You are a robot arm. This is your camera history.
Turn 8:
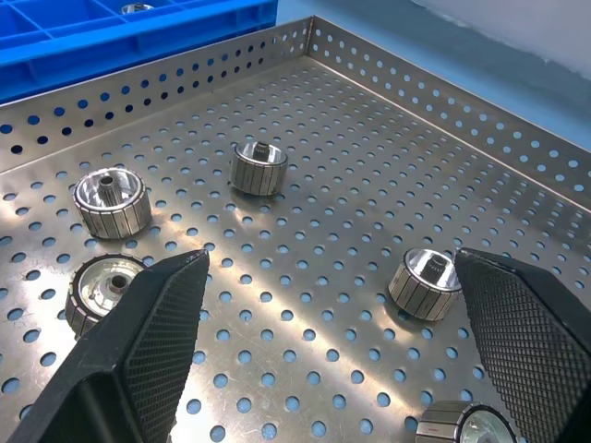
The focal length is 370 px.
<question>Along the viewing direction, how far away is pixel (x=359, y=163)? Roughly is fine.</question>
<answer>309 millimetres</answer>
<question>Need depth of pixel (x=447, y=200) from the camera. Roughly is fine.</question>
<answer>293 millimetres</answer>
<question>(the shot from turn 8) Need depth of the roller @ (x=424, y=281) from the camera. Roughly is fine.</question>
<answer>198 millimetres</answer>
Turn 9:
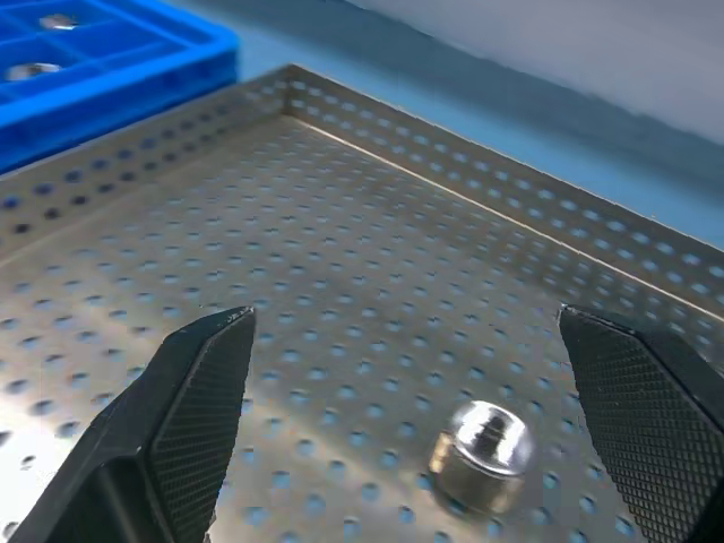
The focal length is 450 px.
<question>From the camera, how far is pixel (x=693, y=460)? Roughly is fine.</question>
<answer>63 millimetres</answer>
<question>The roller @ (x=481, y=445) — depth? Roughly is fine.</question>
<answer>184 millimetres</answer>
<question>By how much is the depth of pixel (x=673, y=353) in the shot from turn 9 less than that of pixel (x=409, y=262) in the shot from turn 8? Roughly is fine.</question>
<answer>138 millimetres</answer>
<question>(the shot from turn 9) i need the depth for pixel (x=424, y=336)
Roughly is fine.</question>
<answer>243 millimetres</answer>
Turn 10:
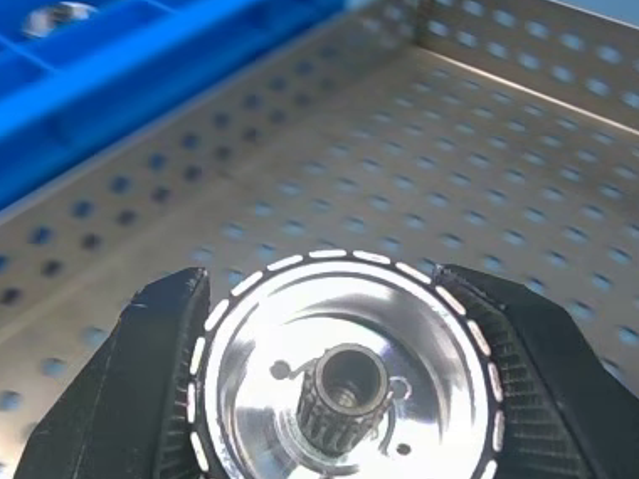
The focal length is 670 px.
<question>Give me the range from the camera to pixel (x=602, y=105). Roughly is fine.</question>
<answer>299 millimetres</answer>
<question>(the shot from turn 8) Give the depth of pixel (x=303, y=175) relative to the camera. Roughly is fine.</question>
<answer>285 millimetres</answer>
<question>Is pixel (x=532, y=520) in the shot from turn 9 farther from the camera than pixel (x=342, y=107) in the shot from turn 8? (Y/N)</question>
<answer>N</answer>
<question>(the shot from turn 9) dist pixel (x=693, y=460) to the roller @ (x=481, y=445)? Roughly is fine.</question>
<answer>130 millimetres</answer>
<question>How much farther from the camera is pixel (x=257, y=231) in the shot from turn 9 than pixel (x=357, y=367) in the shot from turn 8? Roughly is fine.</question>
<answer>87 millimetres</answer>
